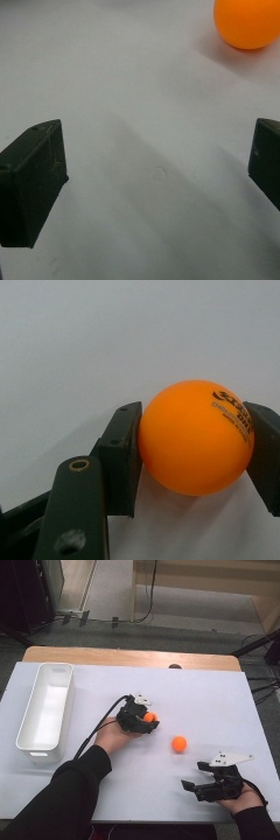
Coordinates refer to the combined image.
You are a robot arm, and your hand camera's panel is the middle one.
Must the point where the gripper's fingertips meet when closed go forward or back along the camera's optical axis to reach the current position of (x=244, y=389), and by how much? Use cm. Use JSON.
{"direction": "forward", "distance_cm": 1.9}

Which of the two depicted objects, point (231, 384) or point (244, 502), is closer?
point (244, 502)

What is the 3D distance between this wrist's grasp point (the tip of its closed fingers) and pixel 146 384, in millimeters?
33

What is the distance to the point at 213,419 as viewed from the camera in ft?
0.213

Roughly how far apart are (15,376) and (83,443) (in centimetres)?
5.1

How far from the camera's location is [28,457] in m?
0.112

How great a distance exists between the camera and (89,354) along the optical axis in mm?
138

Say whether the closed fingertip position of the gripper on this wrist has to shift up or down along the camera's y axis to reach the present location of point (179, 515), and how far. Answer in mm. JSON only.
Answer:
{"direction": "down", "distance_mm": 36}

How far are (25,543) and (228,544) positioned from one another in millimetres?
72

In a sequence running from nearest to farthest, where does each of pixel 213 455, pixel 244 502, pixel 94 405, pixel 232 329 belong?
pixel 213 455 < pixel 244 502 < pixel 94 405 < pixel 232 329

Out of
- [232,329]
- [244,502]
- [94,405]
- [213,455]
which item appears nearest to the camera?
[213,455]

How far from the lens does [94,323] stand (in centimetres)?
14.9

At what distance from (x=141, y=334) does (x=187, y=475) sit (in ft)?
0.331

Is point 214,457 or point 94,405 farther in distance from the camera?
point 94,405

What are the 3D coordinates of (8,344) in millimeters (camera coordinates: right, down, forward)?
(-69, -40, 141)

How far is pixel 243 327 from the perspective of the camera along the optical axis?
15.0 cm

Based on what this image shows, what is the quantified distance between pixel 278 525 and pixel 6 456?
117 mm

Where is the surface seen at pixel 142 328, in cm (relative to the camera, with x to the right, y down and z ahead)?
(0.2, -5.3, 14.8)

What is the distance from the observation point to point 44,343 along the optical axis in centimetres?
14.1

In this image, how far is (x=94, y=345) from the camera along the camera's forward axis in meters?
0.141

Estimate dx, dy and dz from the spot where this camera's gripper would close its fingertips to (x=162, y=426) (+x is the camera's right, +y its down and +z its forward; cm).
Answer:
(-1.5, 0.0, -4.0)

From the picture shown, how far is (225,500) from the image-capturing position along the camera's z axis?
103 millimetres

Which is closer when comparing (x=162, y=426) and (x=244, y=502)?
(x=162, y=426)

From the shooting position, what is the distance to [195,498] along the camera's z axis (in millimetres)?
104

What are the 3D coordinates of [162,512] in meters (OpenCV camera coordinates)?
(0.009, 0.037, 0.102)
